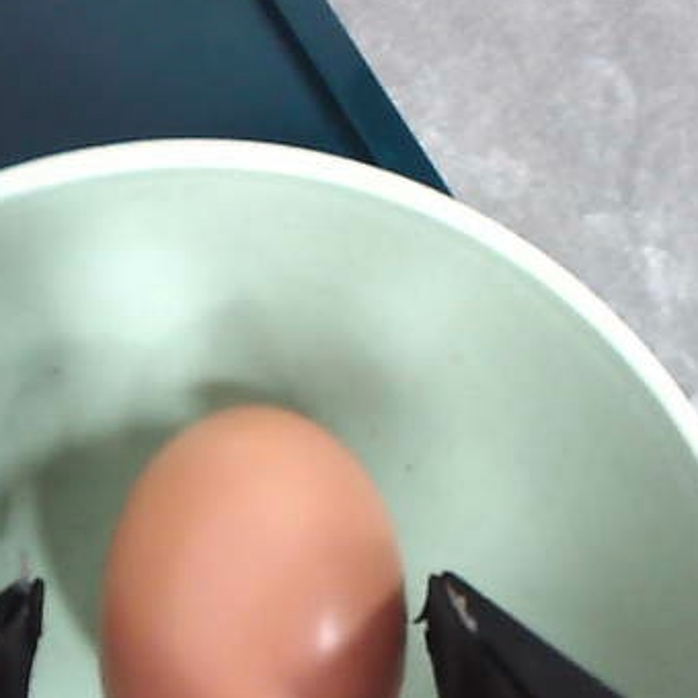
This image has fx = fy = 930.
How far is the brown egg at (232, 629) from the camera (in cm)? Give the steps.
Real size ~ 3.9 cm
Edge pixels: (99, 629), (407, 629)
Size in the image = 407 - 99 = 308 px
Depth = focal length * real size / size in the image = 930 * 3.9 / 308 = 11.8 cm
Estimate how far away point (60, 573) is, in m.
0.154
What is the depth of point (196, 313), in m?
0.139
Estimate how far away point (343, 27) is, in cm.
18.4
